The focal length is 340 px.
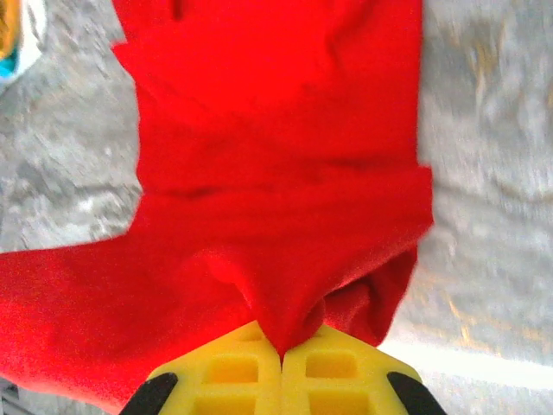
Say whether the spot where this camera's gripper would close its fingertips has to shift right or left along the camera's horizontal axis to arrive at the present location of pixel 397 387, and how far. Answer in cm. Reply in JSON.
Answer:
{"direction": "right", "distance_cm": 2.0}

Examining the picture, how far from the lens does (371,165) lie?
0.671ft

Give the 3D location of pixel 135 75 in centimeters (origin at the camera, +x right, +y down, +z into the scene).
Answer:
(-12.7, -11.8, 29.8)

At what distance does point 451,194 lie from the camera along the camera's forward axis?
0.629 ft

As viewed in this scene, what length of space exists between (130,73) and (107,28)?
0.332 feet

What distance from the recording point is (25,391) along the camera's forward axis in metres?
0.56

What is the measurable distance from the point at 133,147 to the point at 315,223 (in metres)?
0.23

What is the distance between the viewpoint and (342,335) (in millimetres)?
79

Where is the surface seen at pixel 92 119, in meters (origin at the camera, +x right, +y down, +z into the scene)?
(-0.213, -0.101, 0.384)

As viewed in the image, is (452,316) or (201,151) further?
(201,151)

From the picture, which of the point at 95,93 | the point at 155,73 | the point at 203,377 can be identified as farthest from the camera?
the point at 95,93

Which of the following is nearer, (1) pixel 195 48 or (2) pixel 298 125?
(2) pixel 298 125

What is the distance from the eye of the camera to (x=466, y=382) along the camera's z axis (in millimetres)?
195

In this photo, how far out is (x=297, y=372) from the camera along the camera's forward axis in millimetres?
64

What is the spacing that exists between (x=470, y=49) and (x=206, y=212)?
0.662 ft

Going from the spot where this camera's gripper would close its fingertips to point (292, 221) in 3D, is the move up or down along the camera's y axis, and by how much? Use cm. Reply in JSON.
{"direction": "up", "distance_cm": 2.6}

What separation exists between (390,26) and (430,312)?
0.563 feet

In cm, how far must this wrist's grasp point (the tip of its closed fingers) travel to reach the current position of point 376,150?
14.1

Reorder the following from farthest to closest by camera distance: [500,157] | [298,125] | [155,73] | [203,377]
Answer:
[155,73] → [298,125] → [500,157] → [203,377]

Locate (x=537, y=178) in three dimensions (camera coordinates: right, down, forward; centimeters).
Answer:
(13.2, -1.5, 17.0)

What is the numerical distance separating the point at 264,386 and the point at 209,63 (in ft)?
0.83

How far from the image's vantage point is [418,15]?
0.613ft

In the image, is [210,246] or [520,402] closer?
[520,402]

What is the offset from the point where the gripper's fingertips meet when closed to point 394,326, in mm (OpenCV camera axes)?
(74, 41, 123)

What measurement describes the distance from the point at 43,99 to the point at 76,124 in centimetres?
8.9

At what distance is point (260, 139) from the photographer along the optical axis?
0.25m

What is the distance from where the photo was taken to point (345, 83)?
0.691 feet
